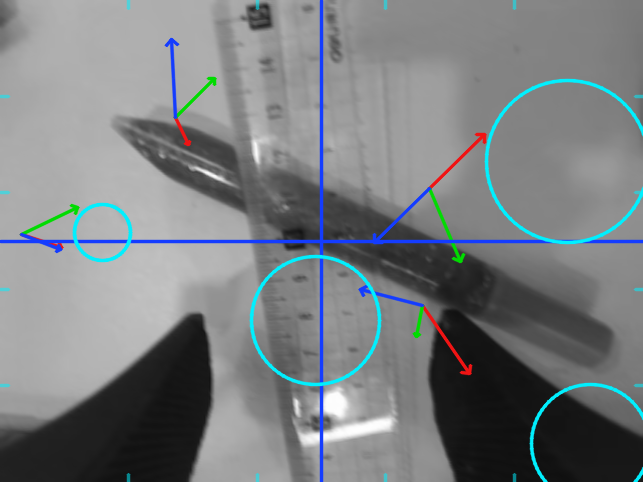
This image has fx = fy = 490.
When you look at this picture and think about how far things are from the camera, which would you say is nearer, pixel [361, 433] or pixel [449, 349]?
pixel [449, 349]
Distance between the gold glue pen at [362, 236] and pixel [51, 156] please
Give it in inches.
~3.3 inches
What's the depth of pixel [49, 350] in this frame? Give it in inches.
~5.3 inches
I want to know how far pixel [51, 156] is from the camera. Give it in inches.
~5.1 inches
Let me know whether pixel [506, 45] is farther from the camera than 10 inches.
no
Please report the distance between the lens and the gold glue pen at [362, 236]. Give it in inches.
~4.6 inches
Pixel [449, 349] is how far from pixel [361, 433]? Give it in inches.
~1.6 inches
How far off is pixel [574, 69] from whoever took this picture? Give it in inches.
~4.9 inches
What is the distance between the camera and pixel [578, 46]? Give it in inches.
~4.8 inches
